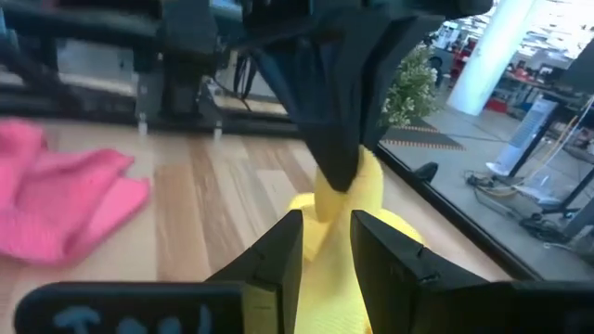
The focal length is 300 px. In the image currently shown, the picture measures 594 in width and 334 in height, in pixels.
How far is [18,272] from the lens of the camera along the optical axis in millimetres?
215

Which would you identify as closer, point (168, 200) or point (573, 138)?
point (168, 200)

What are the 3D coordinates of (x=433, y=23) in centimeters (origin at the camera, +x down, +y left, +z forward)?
(-5.8, -5.4, 11.9)

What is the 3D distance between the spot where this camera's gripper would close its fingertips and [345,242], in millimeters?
22

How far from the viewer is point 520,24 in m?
4.04

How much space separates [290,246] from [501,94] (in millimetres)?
5578

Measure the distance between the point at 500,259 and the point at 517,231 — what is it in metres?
2.41

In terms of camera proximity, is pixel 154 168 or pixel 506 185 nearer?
pixel 154 168

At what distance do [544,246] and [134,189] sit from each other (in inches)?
110.18

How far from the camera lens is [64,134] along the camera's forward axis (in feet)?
1.22

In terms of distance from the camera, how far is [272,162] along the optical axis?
460 millimetres

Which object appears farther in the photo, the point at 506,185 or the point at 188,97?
the point at 506,185

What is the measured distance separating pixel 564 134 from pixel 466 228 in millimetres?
2965

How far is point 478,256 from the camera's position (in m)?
0.39

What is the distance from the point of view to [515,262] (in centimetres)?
37.8

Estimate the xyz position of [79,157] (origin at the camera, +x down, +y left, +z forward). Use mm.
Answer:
(-12, 232, 316)

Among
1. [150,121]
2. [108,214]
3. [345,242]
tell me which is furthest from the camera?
[150,121]

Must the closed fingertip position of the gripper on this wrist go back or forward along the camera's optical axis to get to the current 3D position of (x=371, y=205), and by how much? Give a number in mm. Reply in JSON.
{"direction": "forward", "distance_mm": 21}

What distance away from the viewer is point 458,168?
3.10 meters

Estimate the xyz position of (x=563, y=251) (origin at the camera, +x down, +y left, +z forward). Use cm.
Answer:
(61.5, -196.2, 220.9)

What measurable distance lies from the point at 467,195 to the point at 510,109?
286.7 cm

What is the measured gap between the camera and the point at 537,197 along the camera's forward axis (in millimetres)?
2704

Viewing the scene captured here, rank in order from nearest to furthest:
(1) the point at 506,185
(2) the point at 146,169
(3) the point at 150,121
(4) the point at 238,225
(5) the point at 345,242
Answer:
(5) the point at 345,242, (4) the point at 238,225, (2) the point at 146,169, (3) the point at 150,121, (1) the point at 506,185

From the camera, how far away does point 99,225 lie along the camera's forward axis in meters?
0.26

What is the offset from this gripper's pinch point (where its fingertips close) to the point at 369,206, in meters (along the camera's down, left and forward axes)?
(-0.002, -0.020, 0.020)

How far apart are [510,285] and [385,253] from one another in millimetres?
37

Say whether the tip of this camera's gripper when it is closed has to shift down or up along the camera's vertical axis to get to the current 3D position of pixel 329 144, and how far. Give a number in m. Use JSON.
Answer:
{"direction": "up", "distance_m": 0.029}
